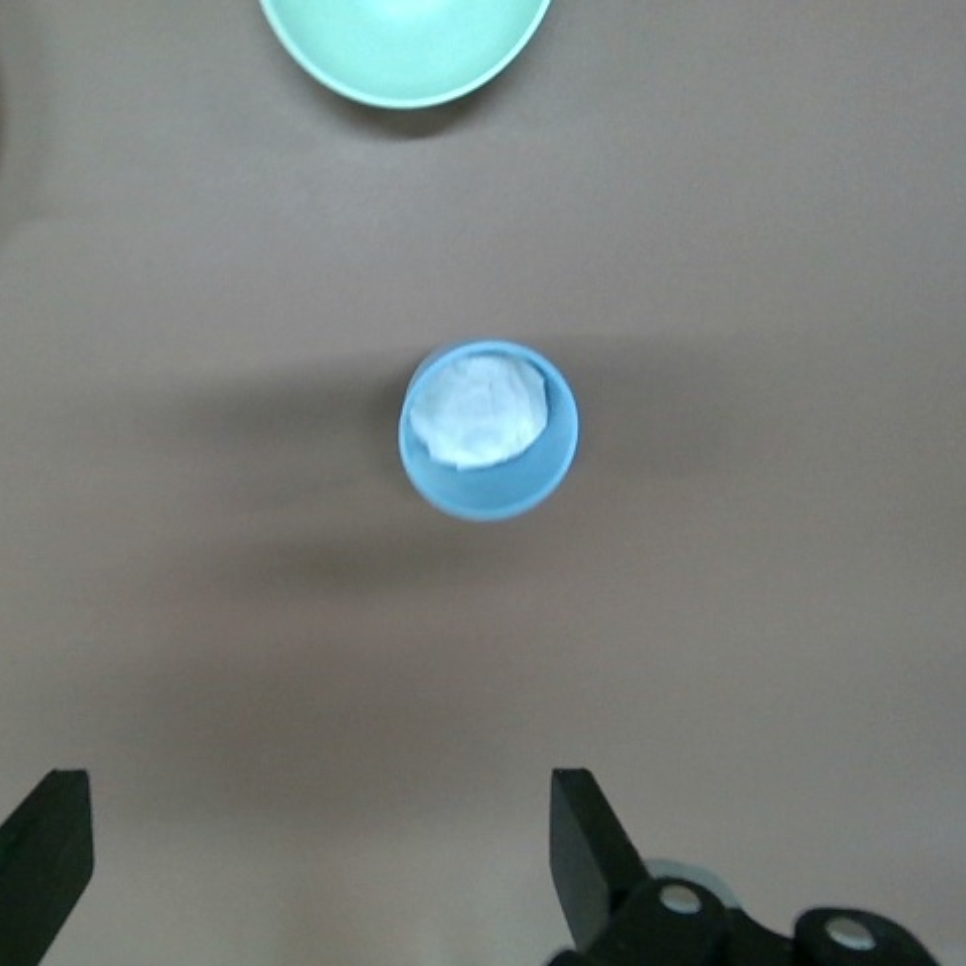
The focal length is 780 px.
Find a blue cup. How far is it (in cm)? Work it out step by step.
Pixel: (502, 492)
Endpoints: (399, 430), (580, 430)
Span in pixels = 580 - 399 = 181 px
Actual span ≈ 9.1 cm
Depth = focal length · actual span / span in pixels = 780 · 9.1 / 181 = 39.2 cm
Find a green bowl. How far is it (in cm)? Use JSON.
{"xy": [381, 51], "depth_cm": 37.7}
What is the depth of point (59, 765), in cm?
52.1
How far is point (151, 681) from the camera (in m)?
0.500
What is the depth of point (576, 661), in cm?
49.3
